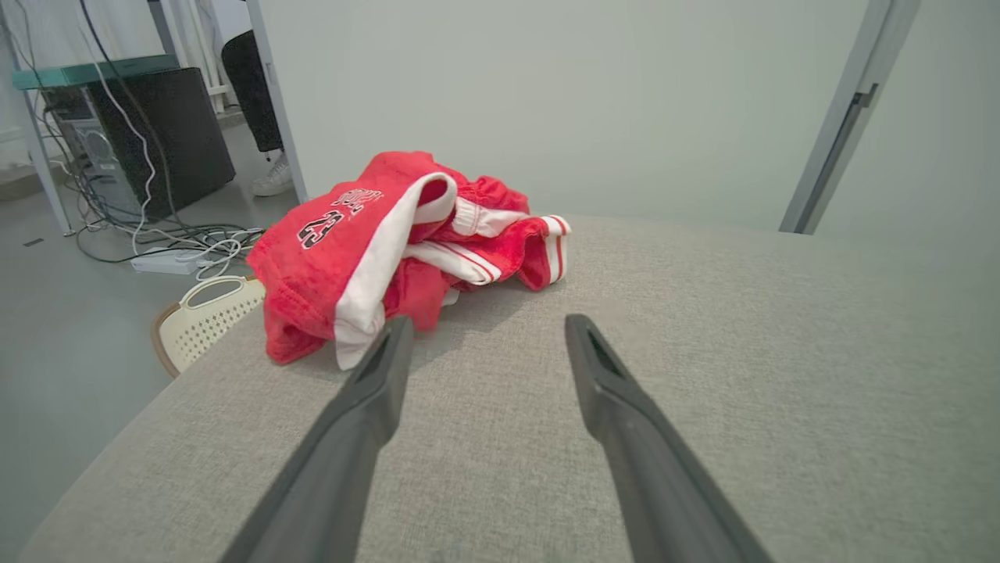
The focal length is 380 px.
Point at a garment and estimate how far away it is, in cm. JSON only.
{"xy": [391, 242], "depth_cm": 19.3}
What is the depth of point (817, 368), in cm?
23.1
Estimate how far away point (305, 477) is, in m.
0.061
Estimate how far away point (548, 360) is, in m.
0.242
